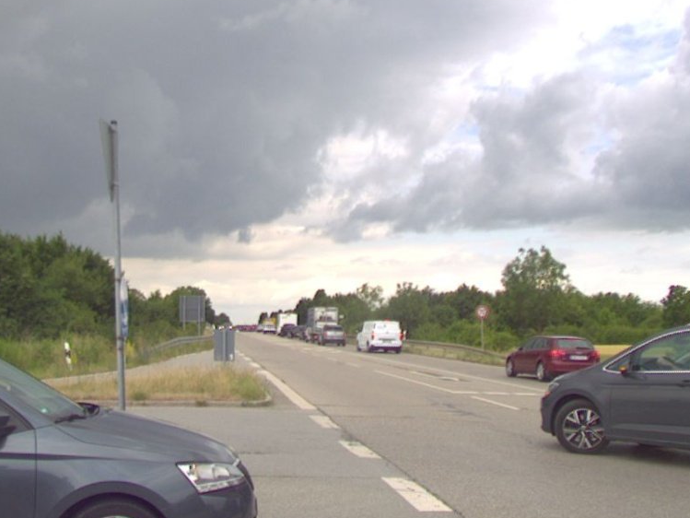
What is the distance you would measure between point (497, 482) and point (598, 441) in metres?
2.80

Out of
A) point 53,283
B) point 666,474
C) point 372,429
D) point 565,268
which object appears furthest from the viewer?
point 565,268

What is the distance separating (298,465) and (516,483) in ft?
7.56

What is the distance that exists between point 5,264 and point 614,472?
37.6 m

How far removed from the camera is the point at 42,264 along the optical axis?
5620 cm

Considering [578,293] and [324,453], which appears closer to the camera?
[324,453]

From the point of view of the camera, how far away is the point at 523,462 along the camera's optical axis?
35.0 feet

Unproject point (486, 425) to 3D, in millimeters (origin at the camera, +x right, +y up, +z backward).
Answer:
(2172, -2534, -14550)

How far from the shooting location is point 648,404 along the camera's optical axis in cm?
1081

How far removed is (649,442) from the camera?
430 inches

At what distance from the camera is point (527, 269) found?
56.7m

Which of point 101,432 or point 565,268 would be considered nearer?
point 101,432

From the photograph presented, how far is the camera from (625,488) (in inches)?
352

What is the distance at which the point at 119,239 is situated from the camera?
8.64 metres

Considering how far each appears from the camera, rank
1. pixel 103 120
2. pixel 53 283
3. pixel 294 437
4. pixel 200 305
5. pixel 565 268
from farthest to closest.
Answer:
pixel 200 305, pixel 565 268, pixel 53 283, pixel 294 437, pixel 103 120

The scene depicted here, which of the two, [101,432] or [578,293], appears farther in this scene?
[578,293]

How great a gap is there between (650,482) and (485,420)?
6.17 m

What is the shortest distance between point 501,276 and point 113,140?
161ft

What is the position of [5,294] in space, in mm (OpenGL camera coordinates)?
(-15945, -1588, -41686)

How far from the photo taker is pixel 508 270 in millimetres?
56468

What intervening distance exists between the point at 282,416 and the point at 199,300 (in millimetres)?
60166

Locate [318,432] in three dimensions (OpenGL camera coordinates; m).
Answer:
(-0.39, -2.37, -12.81)

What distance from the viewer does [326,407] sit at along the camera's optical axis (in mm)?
16952
